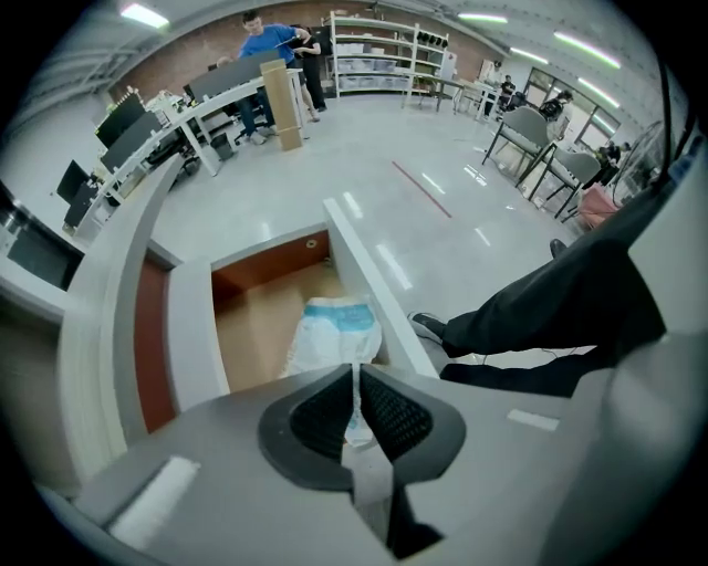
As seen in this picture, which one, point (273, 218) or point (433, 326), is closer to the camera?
point (433, 326)

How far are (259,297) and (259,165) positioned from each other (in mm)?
1864

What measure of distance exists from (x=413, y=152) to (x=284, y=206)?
133.3 centimetres

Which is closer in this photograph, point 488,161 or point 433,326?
point 433,326

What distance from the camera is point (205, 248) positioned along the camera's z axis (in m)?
0.953

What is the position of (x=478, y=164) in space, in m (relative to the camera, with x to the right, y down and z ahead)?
(1.332, -1.252, 1.310)

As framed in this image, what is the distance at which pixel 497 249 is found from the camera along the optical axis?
87.5 cm

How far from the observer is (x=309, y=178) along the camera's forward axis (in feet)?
3.862

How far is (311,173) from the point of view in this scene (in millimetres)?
1211

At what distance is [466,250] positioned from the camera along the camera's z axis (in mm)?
872

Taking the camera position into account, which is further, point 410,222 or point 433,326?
point 410,222

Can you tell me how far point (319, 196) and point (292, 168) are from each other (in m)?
0.529

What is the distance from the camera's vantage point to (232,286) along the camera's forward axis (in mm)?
163

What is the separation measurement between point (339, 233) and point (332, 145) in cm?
186.3

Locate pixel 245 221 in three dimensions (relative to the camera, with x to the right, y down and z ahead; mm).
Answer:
(-775, -422, 1024)

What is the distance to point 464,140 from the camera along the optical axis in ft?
5.144

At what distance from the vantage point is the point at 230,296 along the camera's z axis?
6.82 inches
